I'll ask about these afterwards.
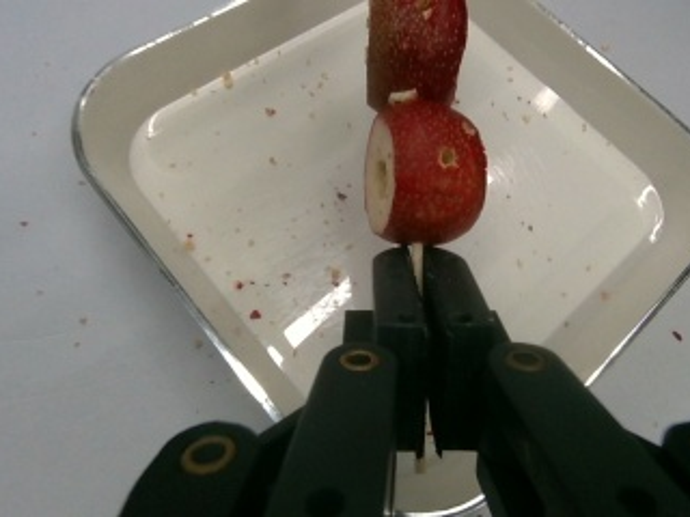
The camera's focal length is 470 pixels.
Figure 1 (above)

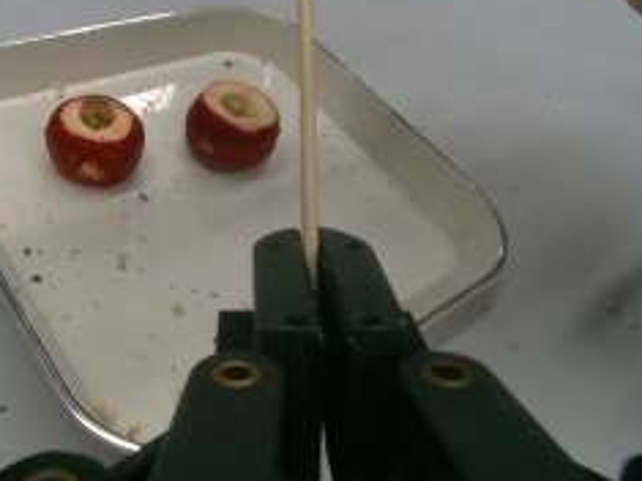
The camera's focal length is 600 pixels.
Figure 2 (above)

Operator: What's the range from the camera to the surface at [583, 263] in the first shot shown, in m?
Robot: 0.139 m
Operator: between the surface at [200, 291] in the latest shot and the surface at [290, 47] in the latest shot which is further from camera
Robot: the surface at [290, 47] in the latest shot
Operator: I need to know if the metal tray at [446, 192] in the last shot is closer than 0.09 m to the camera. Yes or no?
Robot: no
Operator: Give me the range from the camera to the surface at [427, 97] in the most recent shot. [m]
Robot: 0.277 m
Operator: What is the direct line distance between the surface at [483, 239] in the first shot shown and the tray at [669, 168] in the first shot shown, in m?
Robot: 0.069 m
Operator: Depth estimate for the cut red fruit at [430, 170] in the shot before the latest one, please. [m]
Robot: 0.089 m
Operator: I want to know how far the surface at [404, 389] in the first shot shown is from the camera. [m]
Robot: 0.076 m
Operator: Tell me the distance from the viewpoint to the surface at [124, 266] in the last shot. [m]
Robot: 0.163 m
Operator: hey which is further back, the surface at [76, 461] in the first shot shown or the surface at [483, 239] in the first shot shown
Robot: the surface at [483, 239] in the first shot shown
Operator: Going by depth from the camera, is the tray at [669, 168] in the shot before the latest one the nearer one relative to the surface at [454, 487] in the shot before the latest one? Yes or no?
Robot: no
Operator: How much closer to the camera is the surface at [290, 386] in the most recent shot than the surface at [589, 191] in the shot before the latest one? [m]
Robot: 0.074 m
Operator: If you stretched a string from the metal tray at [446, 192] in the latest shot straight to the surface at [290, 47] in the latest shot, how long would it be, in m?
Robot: 0.090 m
